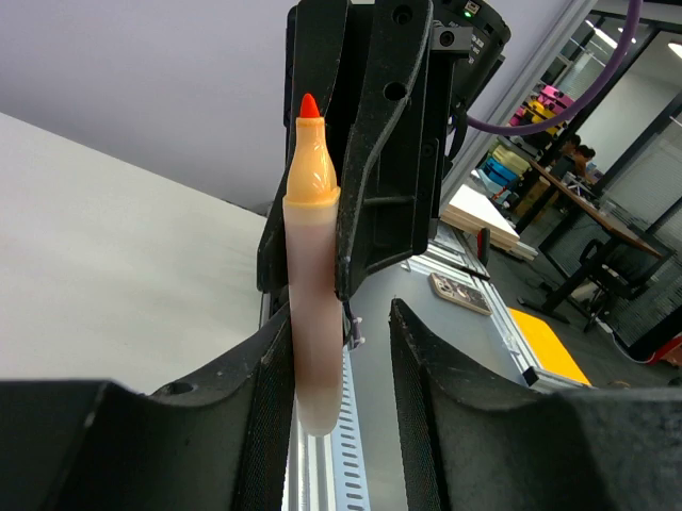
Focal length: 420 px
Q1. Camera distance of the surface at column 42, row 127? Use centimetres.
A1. about 69.3 cm

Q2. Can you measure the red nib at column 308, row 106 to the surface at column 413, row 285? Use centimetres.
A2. about 75.0 cm

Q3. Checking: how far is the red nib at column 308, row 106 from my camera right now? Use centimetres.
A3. about 10.9 cm

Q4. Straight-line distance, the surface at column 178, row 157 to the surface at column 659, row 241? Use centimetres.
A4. about 469.9 cm

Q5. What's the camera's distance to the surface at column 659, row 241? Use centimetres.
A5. about 404.0 cm

